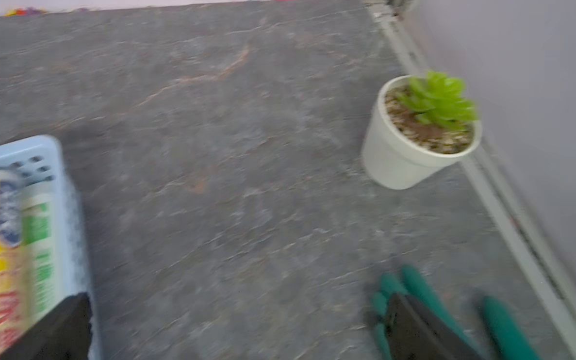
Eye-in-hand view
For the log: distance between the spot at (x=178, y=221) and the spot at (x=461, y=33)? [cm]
49.2 cm
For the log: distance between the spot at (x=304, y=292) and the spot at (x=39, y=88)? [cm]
39.2 cm
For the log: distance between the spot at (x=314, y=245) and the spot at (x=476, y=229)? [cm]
17.7 cm
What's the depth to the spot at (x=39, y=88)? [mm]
366 mm
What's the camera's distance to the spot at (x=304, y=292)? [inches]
12.8 in
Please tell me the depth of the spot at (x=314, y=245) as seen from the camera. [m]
0.348 m
